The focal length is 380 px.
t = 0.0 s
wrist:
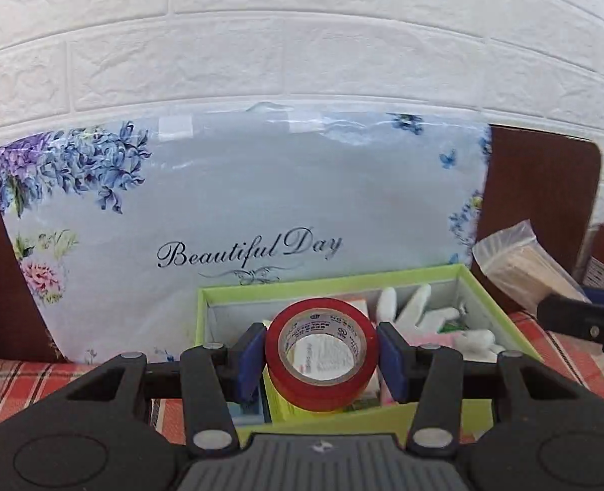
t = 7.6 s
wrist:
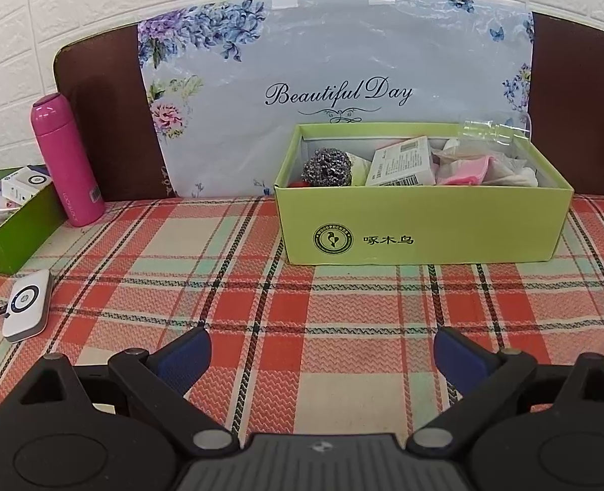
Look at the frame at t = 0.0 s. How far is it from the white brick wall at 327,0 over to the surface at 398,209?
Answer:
Roughly 0.205 m in a straight line.
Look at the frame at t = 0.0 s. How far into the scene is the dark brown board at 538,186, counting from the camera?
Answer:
0.366 m or so.
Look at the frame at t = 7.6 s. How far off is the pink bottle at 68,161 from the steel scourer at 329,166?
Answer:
roughly 0.359 m
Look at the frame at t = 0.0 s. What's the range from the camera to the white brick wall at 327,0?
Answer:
Depth: 0.270 m.
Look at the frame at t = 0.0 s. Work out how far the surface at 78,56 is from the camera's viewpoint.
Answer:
It's about 0.253 m away.
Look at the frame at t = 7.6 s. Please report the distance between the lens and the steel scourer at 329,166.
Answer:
Depth: 0.387 m.
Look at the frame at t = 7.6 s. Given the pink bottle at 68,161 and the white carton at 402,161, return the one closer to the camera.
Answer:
The white carton, by the look of it.
